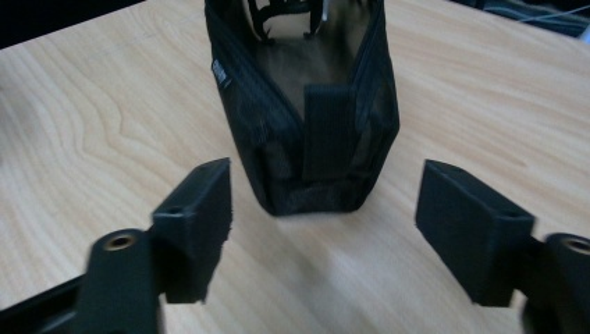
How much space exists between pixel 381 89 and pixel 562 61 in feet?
0.791

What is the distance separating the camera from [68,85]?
0.825ft

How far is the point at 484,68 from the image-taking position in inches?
10.06

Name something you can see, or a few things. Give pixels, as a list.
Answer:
- pouch (306, 105)

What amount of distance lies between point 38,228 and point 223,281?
0.365 feet

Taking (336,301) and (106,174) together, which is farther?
(106,174)

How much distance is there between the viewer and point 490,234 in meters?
0.070

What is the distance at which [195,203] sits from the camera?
0.070 meters

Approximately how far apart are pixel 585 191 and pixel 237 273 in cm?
20.3

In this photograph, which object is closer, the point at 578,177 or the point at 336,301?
the point at 336,301

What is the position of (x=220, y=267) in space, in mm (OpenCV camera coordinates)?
(-37, 51, 151)

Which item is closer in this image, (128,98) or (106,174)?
(106,174)

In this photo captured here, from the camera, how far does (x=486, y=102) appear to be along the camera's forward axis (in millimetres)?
228

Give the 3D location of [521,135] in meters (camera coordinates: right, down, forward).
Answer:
(0.154, -0.021, 0.204)

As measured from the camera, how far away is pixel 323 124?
11.6 centimetres

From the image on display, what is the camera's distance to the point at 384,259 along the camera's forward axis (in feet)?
0.498

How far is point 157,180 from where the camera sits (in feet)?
0.611

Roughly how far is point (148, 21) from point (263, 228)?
0.285 metres
